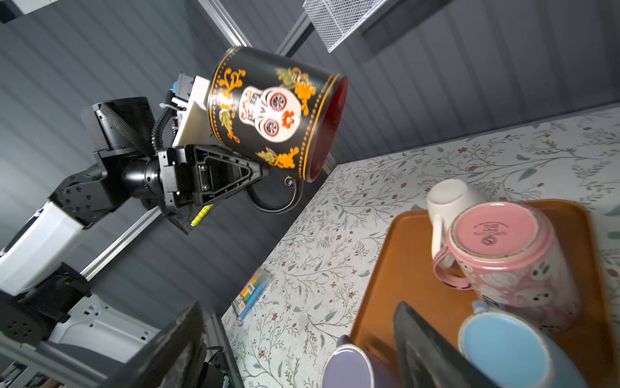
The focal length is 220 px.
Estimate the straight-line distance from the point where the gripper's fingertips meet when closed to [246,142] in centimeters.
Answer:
15.6

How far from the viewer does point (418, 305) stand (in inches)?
13.30

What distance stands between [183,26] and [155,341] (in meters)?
0.963

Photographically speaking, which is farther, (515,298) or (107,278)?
(107,278)

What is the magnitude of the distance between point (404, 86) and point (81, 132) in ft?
2.982

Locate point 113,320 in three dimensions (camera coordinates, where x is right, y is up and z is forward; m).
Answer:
(-0.340, -0.227, 0.399)

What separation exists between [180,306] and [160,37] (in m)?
0.840

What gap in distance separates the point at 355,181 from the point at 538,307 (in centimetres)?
55.9

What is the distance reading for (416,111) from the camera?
609 mm

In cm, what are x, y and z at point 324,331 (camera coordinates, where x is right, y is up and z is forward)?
(4.9, -25.8, 42.0)

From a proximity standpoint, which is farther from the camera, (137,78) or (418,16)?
(137,78)

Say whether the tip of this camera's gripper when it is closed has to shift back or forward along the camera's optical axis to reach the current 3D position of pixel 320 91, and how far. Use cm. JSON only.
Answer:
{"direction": "forward", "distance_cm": 8.5}

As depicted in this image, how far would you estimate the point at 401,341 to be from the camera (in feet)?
0.286

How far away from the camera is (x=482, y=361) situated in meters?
0.176

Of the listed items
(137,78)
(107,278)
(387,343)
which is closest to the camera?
(387,343)

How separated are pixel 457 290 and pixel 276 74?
0.364m

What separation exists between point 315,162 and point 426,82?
19.83 inches

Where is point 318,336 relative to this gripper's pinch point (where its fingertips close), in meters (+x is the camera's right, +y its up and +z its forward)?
(0.040, -0.217, 0.328)

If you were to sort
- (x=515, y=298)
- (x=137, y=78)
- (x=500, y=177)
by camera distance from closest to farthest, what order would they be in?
(x=515, y=298) → (x=500, y=177) → (x=137, y=78)

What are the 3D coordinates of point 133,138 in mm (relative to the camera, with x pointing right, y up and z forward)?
(-200, 57, 264)

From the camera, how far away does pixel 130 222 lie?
66.5 centimetres

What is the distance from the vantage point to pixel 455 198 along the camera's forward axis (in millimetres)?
303

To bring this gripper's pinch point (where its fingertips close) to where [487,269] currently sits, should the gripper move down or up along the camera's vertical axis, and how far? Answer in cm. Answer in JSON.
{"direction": "down", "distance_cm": 2.2}

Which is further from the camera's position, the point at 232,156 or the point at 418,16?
the point at 418,16

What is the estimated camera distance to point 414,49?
0.508 meters

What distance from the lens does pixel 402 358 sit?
8.9cm

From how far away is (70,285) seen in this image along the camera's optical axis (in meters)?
0.385
